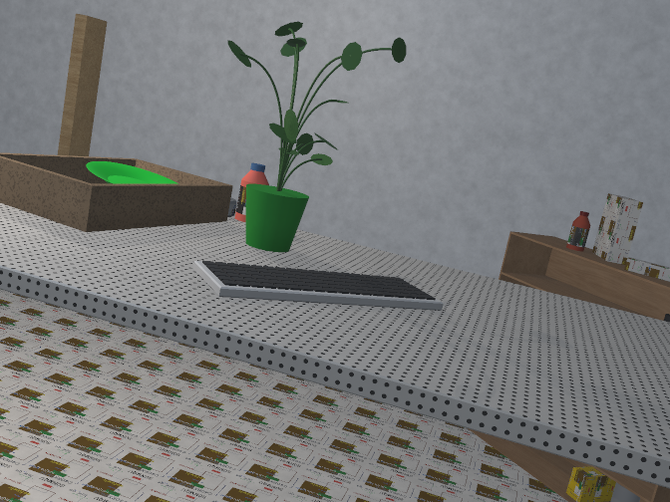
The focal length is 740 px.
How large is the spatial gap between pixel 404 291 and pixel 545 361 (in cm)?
24.9

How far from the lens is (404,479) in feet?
7.571

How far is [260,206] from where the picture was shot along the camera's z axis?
128.7 centimetres

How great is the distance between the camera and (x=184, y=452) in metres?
2.201

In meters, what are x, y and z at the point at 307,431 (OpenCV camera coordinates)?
(-0.093, 0.612, 2.504)

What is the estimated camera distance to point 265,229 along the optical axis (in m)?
1.297

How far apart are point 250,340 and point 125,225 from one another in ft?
1.671

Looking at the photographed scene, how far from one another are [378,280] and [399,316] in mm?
133

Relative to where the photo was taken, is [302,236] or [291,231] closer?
[291,231]

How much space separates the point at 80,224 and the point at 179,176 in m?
0.387

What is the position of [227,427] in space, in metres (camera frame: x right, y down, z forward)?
(-0.349, 0.577, 2.416)

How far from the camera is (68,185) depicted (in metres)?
1.183

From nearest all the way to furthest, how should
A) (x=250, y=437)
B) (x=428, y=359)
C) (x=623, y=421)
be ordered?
(x=623, y=421)
(x=428, y=359)
(x=250, y=437)

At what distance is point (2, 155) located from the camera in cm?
129.3

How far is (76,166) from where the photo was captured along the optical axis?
4.747 feet

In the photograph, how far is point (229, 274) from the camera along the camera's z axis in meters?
1.027

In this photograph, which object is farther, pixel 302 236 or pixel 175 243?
pixel 302 236
